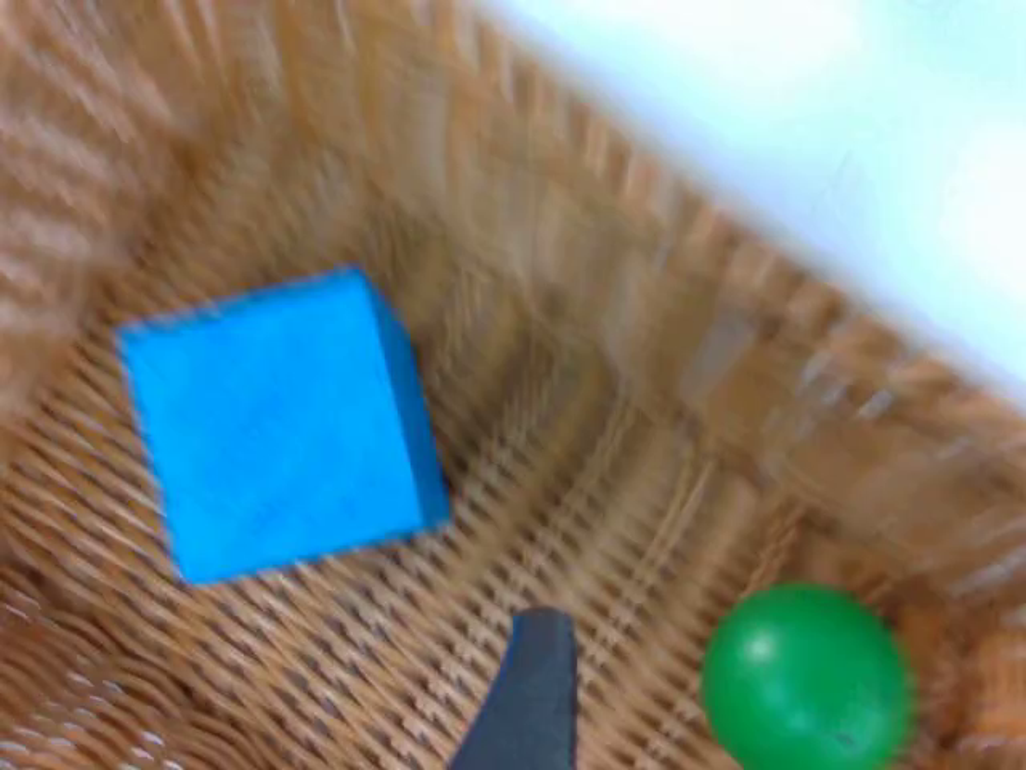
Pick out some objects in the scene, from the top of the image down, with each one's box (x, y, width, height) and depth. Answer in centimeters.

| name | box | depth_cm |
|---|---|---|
| brown wicker basket | [0, 0, 1026, 770] | 23.3 |
| blue cube | [119, 270, 330, 314] | 18.3 |
| green ball | [702, 584, 210, 186] | 20.4 |

